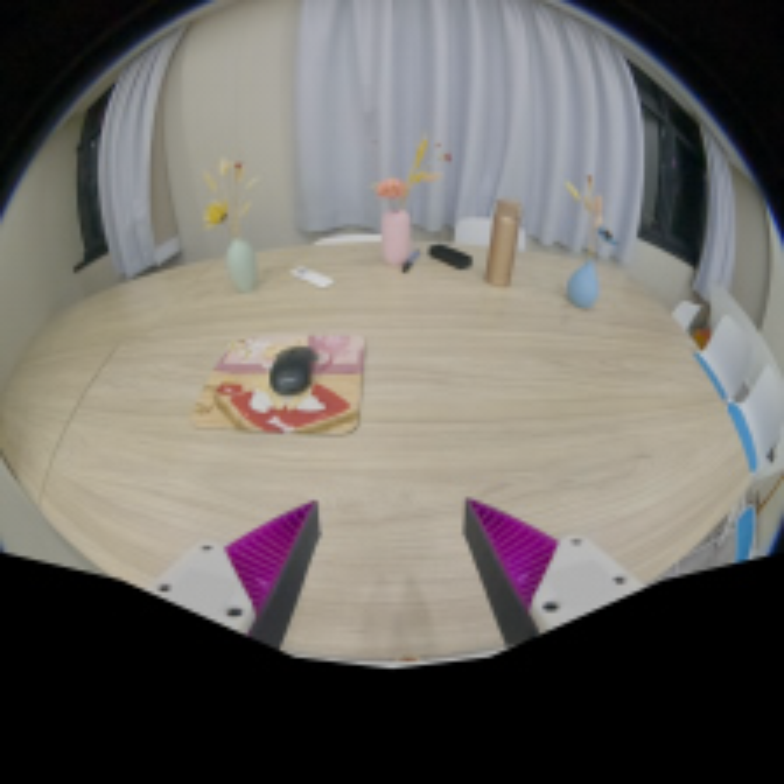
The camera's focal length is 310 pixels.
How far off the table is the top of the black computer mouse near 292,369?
38 mm
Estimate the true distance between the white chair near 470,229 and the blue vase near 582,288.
735 mm
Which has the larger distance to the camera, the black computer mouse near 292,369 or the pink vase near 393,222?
The pink vase
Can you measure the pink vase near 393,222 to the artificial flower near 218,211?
411 mm
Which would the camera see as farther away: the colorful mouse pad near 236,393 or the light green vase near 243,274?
The light green vase
